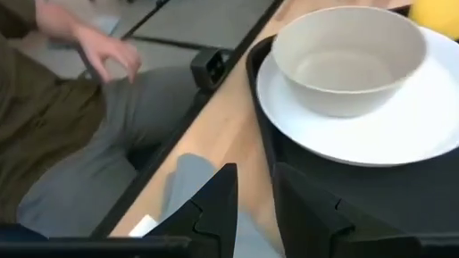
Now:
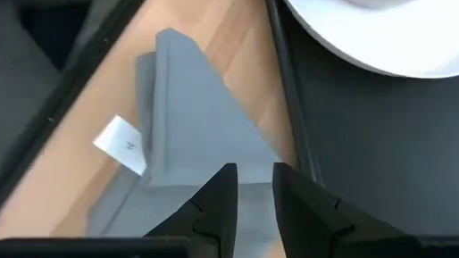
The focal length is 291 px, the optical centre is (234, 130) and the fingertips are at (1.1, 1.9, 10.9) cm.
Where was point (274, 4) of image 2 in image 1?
[264, 125]
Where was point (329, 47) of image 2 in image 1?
[311, 151]
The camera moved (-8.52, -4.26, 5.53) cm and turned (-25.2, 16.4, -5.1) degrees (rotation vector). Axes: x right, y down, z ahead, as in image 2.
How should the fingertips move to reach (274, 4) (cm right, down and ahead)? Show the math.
Same point in image 1: (264, 125)
Lens distortion: small
Without the rotation = (264, 125) rotated by (25.2, -16.4, 5.1) degrees = (184, -16)
Shift in x = 184 - 274 = -90 px
Pixels from centre = 184 - 234 = -50 px
Depth = (focal length * move right - pixels from centre * move ahead) / shift = (291 * (-8.52) - (-50) * 5.53) / (-90) = (-2479.32 - (-276.5)) / (-90) = -2202.82 / (-90) = 24.5 cm
Right of the camera = (x - centre x) * depth / focal length = (274 - 234) * 24.5 / 291 = 3.4 cm
Down from the camera = (y - centre y) * depth / focal length = (4 - 130) * 24.5 / 291 = -10.6 cm
From the fingertips = (right, down, depth) - fingertips = (3.4, -10.6, 24.5) - (1.1, 1.9, 10.9) = (2.3, -12.5, 13.6) cm
Between the fingers? no
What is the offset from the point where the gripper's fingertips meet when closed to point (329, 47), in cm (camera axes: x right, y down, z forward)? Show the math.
Same point in image 1: (311, 151)
Lens distortion: small
Without the rotation = (311, 151) rotated by (25.2, -16.4, 5.1) degrees = (231, 22)
Shift in x = 231 - 329 = -98 px
Pixels from centre = 231 - 234 = -3 px
Depth = (focal length * move right - pixels from centre * move ahead) / shift = (291 * (-8.52) - (-3) * 5.53) / (-98) = (-2479.32 - (-16.59)) / (-98) = -2462.73 / (-98) = 25.1 cm
Right of the camera = (x - centre x) * depth / focal length = (329 - 234) * 25.1 / 291 = 8.2 cm
Down from the camera = (y - centre y) * depth / focal length = (47 - 130) * 25.1 / 291 = -7.2 cm
From the fingertips = (right, down, depth) - fingertips = (8.2, -7.2, 25.1) - (1.1, 1.9, 10.9) = (7.1, -9.1, 14.2) cm
Between the fingers? no
